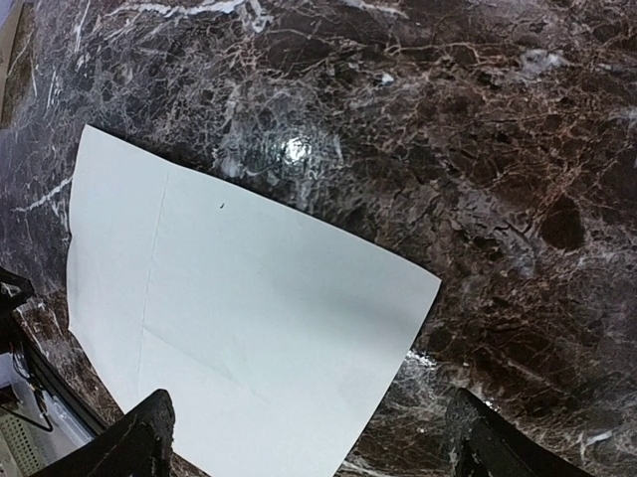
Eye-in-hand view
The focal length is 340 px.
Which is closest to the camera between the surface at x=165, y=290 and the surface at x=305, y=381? The surface at x=305, y=381
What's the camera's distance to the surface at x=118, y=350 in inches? Roughly 8.5 inches
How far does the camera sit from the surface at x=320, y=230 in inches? Roughly 5.1 inches
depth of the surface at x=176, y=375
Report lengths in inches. Roughly 7.3 inches
